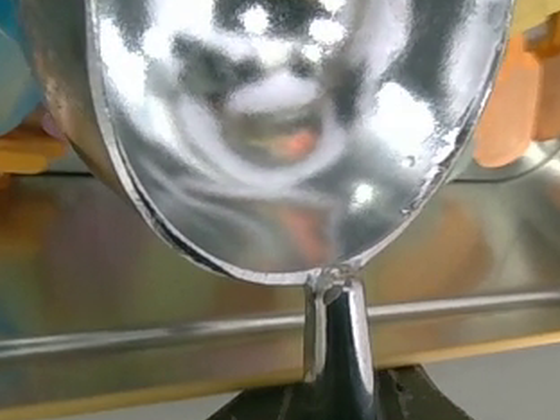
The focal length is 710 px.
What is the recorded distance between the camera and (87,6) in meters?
0.072

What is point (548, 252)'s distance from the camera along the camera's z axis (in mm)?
164

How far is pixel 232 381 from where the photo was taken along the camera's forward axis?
0.120 meters

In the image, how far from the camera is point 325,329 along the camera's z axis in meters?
0.098

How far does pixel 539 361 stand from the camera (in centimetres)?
26.2
